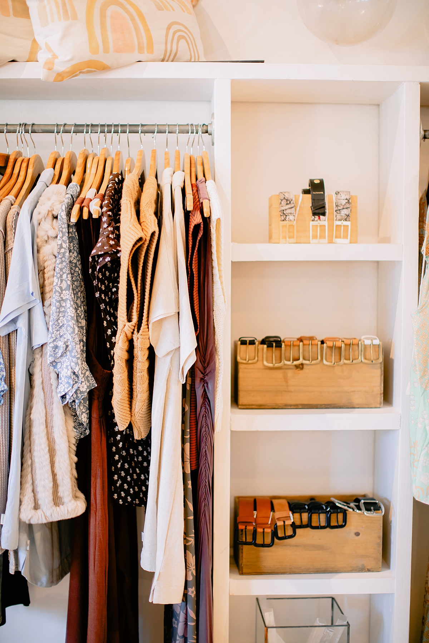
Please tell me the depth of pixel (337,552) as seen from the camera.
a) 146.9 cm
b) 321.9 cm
a) 146.9 cm
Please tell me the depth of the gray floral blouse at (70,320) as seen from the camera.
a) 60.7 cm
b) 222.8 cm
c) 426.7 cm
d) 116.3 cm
d) 116.3 cm
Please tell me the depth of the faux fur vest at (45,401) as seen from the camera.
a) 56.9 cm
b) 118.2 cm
b) 118.2 cm
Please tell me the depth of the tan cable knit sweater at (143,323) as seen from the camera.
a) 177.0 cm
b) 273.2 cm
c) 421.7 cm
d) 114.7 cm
d) 114.7 cm
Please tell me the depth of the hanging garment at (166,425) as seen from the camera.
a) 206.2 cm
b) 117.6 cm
b) 117.6 cm
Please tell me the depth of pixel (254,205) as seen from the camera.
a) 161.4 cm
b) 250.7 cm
a) 161.4 cm
